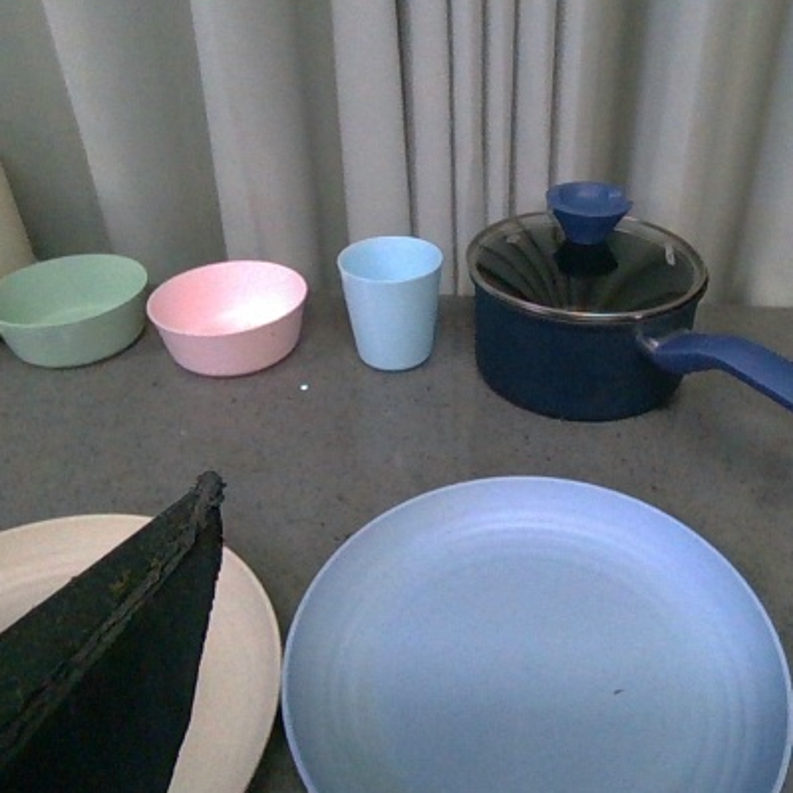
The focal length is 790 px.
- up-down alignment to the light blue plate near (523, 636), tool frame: down by 9.9 inches
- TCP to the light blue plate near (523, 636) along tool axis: 7.2 inches
